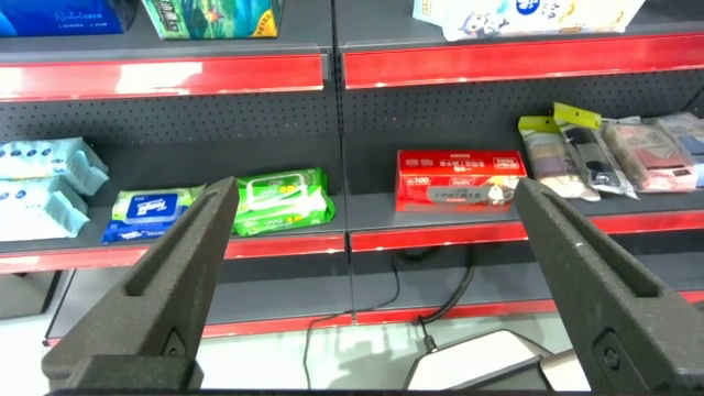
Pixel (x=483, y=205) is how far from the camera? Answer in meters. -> 0.643 m
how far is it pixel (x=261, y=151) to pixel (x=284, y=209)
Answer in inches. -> 8.2 in
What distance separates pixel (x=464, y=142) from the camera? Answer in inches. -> 30.0 in
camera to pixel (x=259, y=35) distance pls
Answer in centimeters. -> 37.0 cm
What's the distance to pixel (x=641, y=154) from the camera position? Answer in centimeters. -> 68.5 cm
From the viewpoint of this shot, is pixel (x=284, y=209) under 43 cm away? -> no
